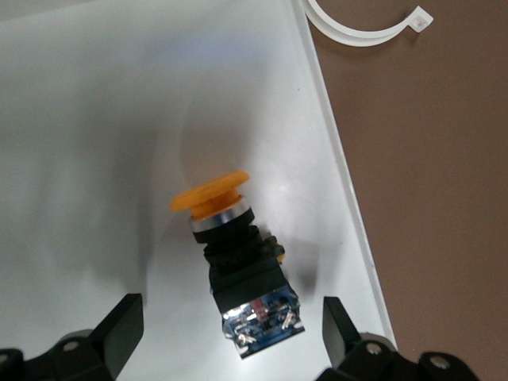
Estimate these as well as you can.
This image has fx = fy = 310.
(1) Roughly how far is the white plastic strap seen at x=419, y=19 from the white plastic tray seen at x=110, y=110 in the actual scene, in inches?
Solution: 15.4
